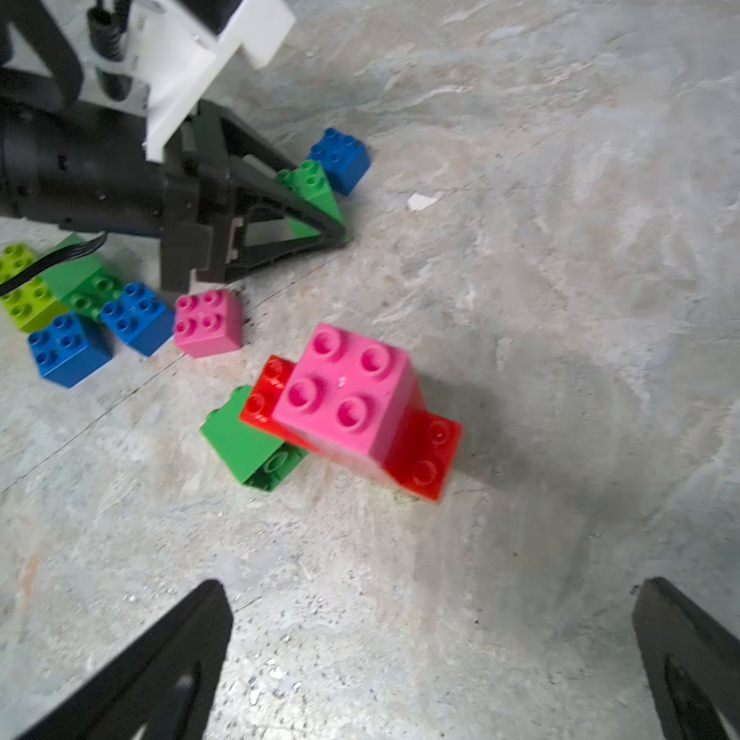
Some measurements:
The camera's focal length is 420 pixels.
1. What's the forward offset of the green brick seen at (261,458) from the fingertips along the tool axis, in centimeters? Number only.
10
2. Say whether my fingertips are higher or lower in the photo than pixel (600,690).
Higher.
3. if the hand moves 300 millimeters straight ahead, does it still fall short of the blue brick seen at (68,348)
Nope.
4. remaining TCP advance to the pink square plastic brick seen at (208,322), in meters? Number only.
0.17
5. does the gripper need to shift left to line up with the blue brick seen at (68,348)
Yep.
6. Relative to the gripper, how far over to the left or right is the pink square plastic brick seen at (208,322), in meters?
left: 0.13
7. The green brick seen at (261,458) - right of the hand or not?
Nope.
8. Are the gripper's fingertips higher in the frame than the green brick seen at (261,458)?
Nope.
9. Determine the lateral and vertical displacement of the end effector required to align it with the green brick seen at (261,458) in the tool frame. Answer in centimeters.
left: 8; down: 4
